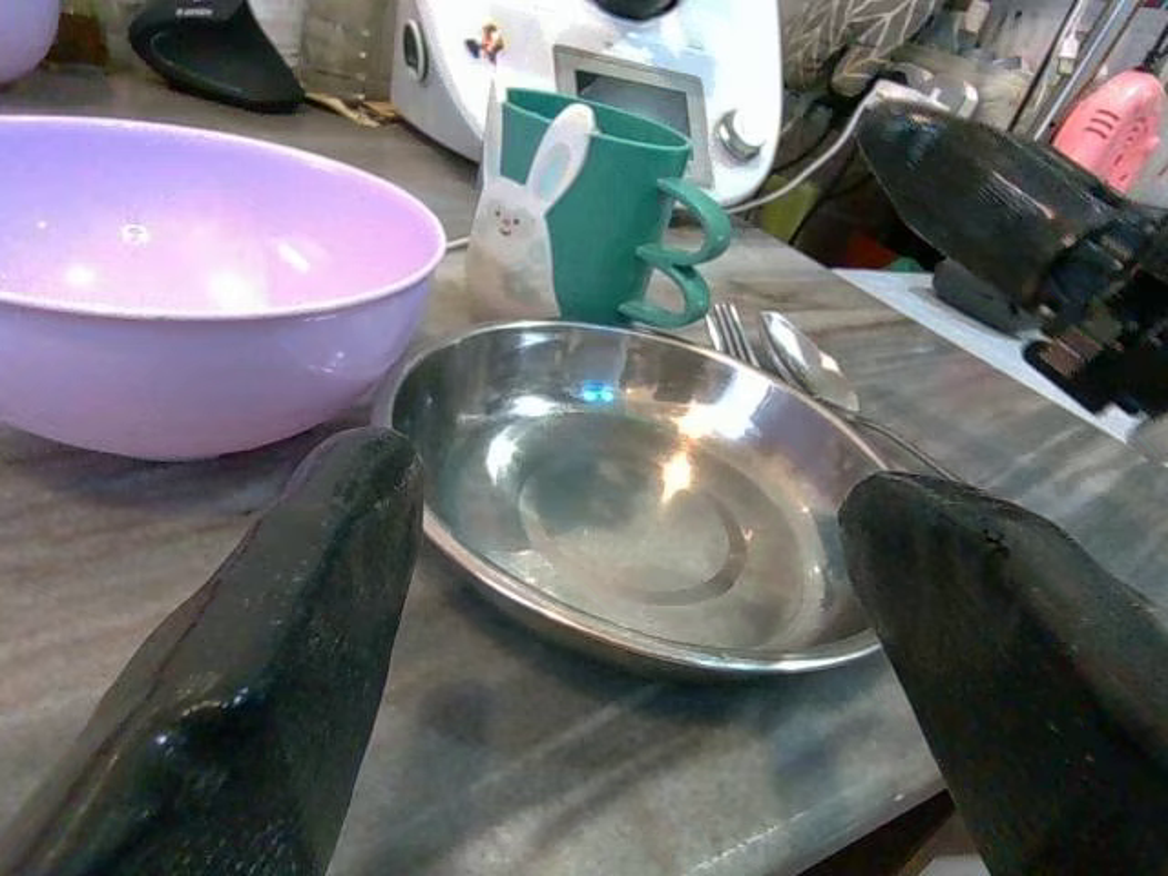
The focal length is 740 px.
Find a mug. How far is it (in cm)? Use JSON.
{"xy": [581, 174], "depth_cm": 26.4}
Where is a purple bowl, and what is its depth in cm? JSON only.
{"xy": [208, 291], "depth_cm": 24.2}
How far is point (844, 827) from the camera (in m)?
0.16
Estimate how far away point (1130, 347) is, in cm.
18.5
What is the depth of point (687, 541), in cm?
22.9
